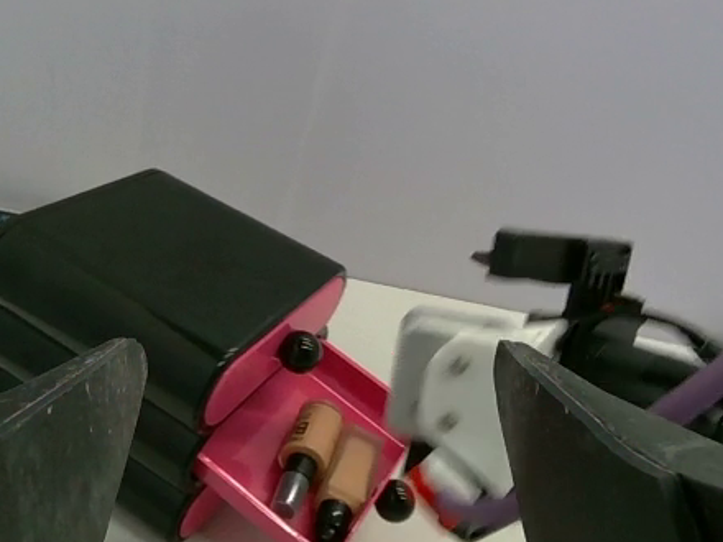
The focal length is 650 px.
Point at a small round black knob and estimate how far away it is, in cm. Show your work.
Location: (303, 349)
Edge pixels: (285, 367), (315, 337)
Size in pixels = √((315 − 285)² + (367 − 337)²) = 42 px
Real size ≈ 2.9 cm
Depth = focal length × real size / size in pixels = 650 × 2.9 / 42 = 44.9 cm
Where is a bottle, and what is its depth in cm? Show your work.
Location: (306, 455)
Edge pixels: (281, 447), (326, 471)
Size in pixels = √((326 − 281)² + (471 − 447)²) = 51 px
Real size ≈ 3.6 cm
Depth = focal length × real size / size in pixels = 650 × 3.6 / 51 = 45.9 cm
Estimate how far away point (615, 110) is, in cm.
74.0
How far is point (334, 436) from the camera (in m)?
0.474
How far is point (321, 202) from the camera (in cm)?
78.4
